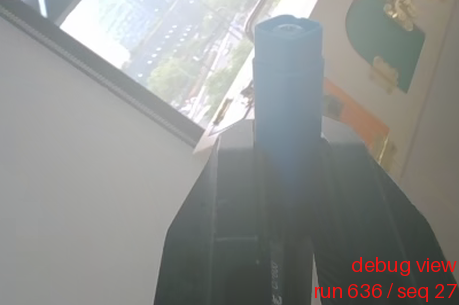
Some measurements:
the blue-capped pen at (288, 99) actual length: 34 mm.
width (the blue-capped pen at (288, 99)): 11 mm.
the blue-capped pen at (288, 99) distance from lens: 76 mm.
